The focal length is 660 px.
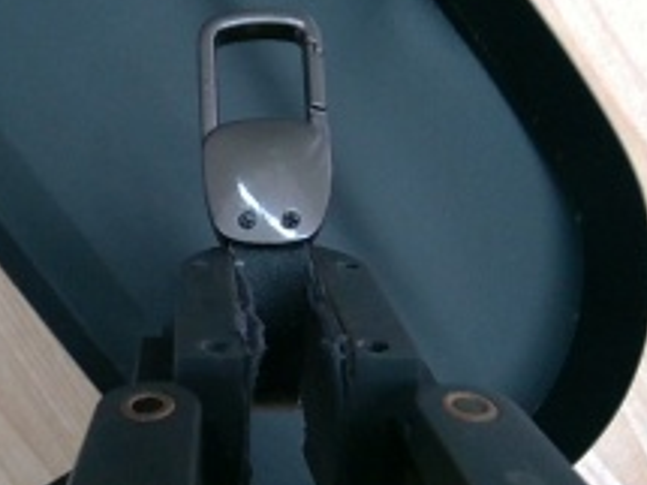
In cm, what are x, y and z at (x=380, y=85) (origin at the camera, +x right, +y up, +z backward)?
(1.7, 4.8, -20.9)

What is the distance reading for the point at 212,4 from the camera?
0.198m

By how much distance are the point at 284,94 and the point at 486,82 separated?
63mm

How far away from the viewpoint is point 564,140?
8.31 inches

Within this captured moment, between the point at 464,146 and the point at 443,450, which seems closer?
the point at 443,450

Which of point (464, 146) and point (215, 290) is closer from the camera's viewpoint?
point (215, 290)

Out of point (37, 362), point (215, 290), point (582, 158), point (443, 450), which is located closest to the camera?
point (443, 450)

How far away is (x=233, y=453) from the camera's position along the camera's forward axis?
77 mm

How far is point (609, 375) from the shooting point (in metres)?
0.205

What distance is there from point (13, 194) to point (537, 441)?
0.167 meters

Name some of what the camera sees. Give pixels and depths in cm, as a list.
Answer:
- metal key clasp [266, 131]: 11.0 cm
- black oval tray [28, 70]: 18.6 cm

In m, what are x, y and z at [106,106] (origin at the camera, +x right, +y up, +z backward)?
(-0.065, 0.041, -0.191)

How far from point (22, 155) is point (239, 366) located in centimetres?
14.2

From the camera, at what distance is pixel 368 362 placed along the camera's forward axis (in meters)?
0.077

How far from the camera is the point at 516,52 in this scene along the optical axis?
204 millimetres

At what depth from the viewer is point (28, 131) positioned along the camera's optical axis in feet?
0.611

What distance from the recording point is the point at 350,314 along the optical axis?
8.7cm
